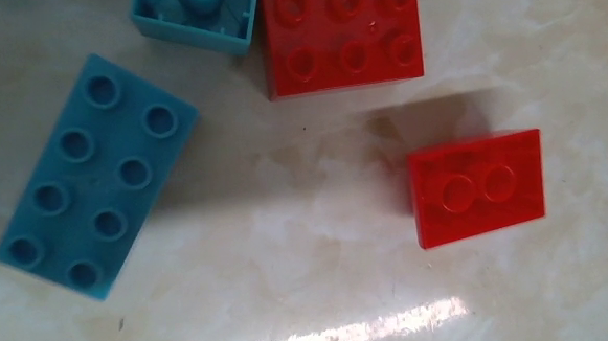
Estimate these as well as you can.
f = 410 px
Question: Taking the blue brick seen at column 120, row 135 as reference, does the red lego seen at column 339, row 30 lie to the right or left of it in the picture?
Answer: right

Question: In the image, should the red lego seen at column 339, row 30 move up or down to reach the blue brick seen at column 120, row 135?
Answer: down

